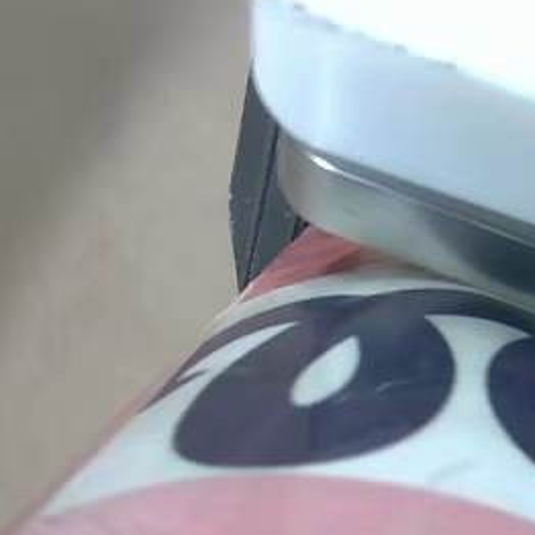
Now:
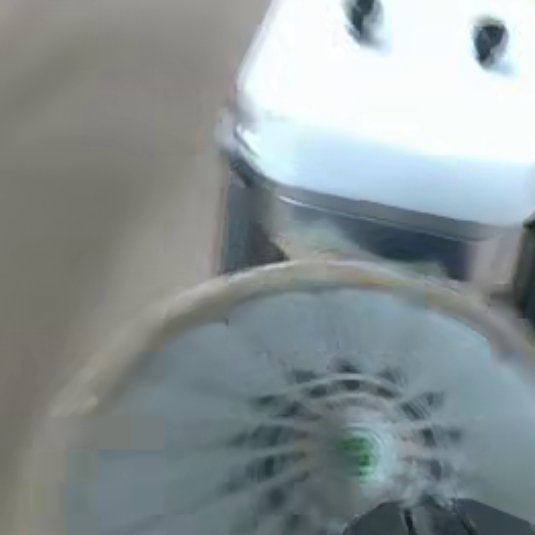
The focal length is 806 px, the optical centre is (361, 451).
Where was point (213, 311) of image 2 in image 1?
moved
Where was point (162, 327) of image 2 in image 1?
moved
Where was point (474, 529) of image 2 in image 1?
on the gripper
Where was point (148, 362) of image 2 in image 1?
moved
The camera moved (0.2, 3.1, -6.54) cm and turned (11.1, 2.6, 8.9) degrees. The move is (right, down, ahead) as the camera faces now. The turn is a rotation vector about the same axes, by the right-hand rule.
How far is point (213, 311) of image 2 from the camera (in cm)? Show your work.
In image 1: it moved, so can't triangulate
Depth by eye ≈ 9.3 cm
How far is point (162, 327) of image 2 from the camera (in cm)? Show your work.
In image 1: it moved, so can't triangulate
Depth by eye ≈ 9.1 cm
